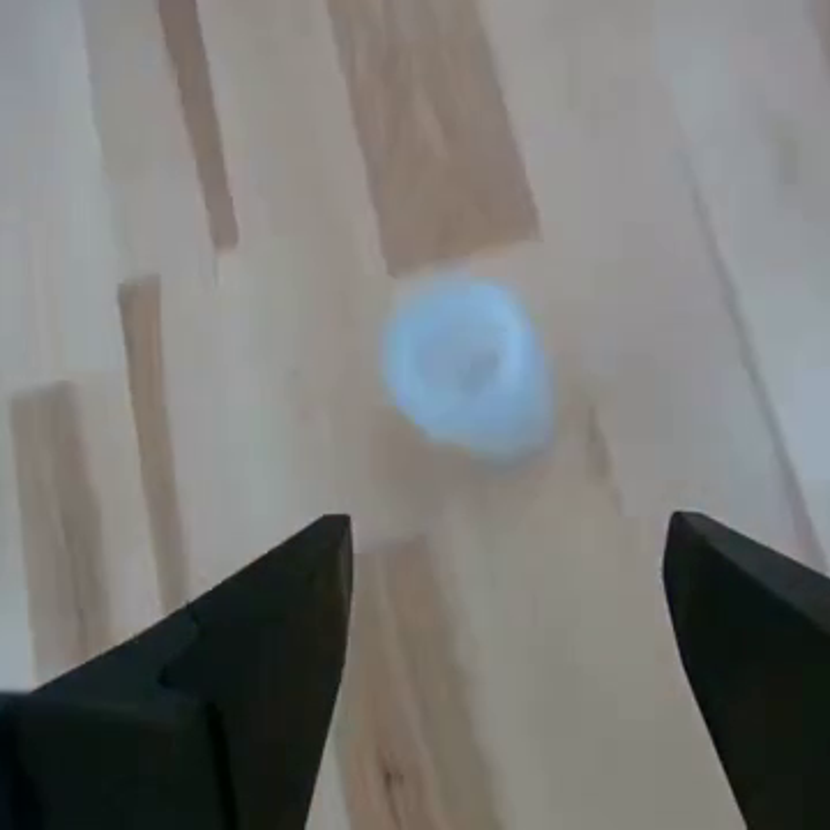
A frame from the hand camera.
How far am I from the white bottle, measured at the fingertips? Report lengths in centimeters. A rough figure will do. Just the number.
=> 5
